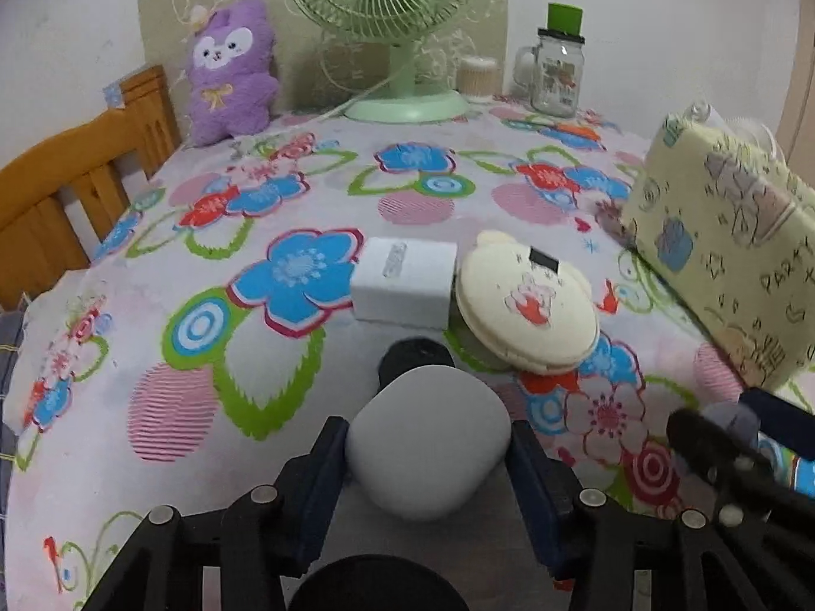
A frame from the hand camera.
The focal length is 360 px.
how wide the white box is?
4.5 centimetres
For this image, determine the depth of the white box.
15.9 centimetres
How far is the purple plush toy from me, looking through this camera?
34.2 centimetres
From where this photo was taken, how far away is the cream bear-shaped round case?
15.7 centimetres
